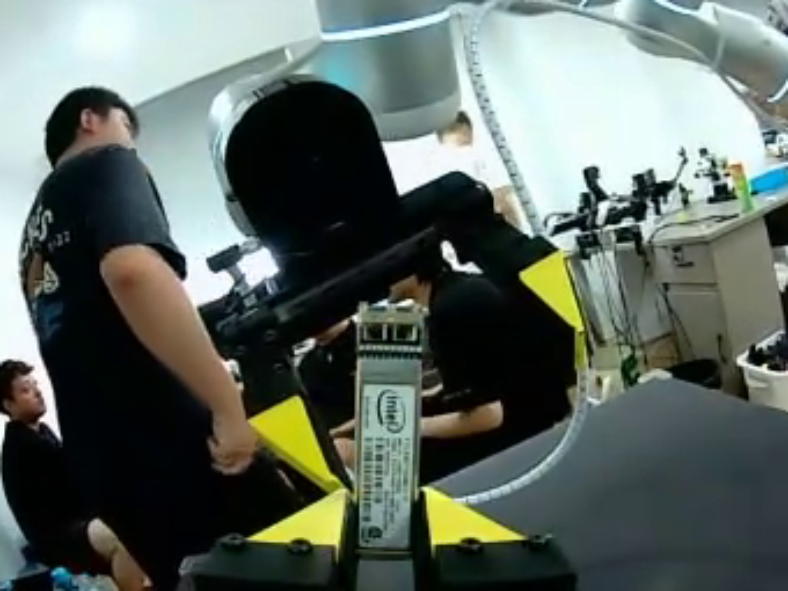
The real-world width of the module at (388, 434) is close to 0.5in.
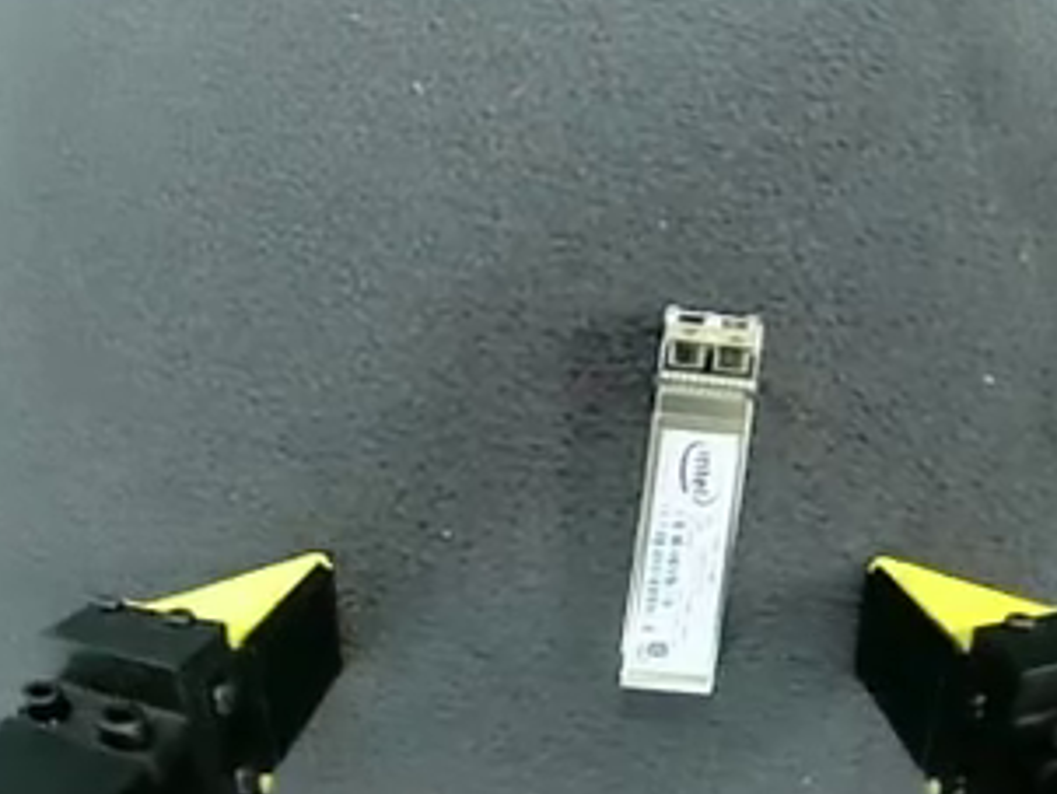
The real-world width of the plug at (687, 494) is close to 0.6in.
